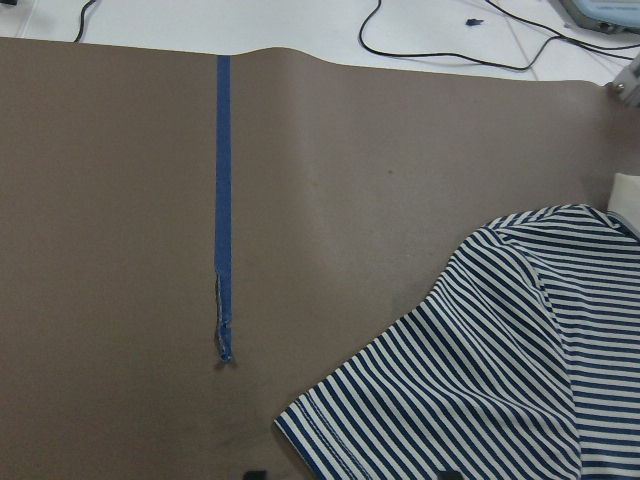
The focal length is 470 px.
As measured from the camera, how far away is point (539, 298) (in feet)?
0.967

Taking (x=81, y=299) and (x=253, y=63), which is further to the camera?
(x=253, y=63)

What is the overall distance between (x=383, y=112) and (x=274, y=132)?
0.094 meters

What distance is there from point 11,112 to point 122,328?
0.179m

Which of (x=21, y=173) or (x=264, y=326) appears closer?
(x=264, y=326)

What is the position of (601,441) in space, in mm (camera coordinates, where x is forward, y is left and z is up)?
(261, -159, -112)

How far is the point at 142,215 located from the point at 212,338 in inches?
3.63

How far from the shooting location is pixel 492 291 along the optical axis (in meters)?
0.301

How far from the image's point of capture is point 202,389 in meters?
0.241

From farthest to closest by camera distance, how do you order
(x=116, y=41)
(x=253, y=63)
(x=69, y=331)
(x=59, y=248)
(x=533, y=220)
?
(x=116, y=41) → (x=253, y=63) → (x=533, y=220) → (x=59, y=248) → (x=69, y=331)

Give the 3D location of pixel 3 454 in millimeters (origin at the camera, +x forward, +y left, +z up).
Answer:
(211, 145, -97)

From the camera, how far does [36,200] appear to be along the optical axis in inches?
11.08

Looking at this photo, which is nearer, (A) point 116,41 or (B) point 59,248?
(B) point 59,248

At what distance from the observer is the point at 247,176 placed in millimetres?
318

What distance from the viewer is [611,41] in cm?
71.4

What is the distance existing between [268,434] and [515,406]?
137mm

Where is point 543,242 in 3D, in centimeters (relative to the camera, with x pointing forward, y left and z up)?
(32.7, -15.7, 0.0)

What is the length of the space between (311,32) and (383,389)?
48.6 cm

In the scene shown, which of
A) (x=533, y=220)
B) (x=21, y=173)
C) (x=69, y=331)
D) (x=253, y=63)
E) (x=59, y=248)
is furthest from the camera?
(x=253, y=63)

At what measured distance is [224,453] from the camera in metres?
0.227

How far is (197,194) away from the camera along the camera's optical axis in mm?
304

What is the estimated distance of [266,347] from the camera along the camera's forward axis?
258mm
